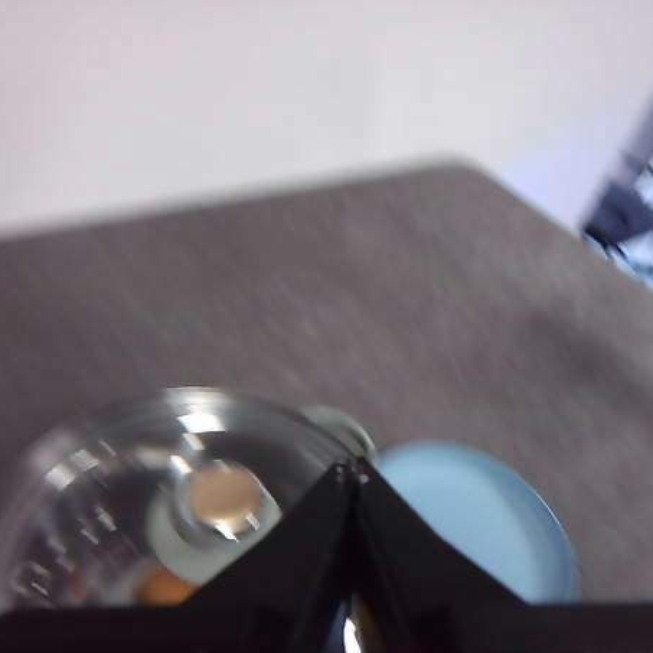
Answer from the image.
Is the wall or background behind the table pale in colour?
Yes, it is whitish.
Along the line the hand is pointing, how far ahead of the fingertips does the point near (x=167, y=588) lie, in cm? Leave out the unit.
20.3
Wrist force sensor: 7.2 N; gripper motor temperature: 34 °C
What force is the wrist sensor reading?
7.2 N
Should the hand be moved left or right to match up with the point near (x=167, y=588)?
left
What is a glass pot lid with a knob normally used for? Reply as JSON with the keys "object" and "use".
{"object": "glass pot lid", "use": "covering a pot or pan while cooking"}
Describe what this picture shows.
A blurry close view of a dark grey-brown tabletop with a shiny, see-through round object and a round light blue item on it, partly hidden by a black gripper.
